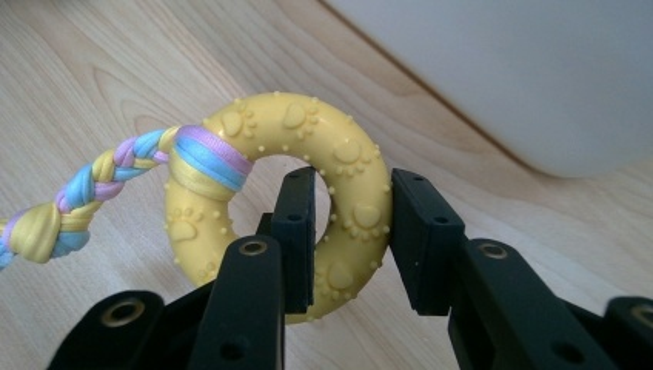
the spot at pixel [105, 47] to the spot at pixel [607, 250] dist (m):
0.309
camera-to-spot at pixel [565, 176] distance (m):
0.166
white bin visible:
yes
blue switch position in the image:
blue switch not found
